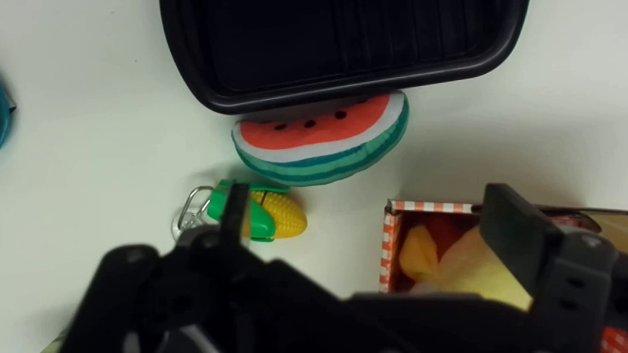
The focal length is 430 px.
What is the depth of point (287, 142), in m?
0.303
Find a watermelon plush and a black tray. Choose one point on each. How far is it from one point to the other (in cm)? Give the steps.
Watermelon plush: at (309, 152), depth ~ 29.5 cm
Black tray: at (315, 16), depth ~ 33.2 cm
Gap across the image ~ 10.4 cm
Depth gap = 33.2 - 29.5 = 3.7 cm
Total distance = sqrt(gap across the image**2 + depth gap**2) = sqrt(10.4**2 + 3.7**2) = 11.0 cm
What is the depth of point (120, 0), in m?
0.357
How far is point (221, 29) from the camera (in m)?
0.345
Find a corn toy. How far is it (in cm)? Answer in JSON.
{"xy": [278, 217], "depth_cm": 33.1}
